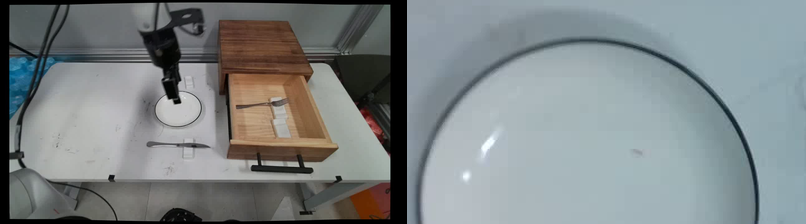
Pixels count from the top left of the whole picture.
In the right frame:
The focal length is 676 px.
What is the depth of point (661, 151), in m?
0.38
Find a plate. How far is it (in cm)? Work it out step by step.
Pixel: (588, 188)
Edge pixels: (419, 194), (756, 181)
Size in pixels = sqrt((756 - 419)^2 + (194 - 181)^2) = 337 px
Actual size: about 17.9 cm
Depth = focal length * actual size / size in pixels = 676 * 17.9 / 337 = 35.9 cm
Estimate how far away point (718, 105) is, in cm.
36.1
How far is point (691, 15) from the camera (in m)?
0.38
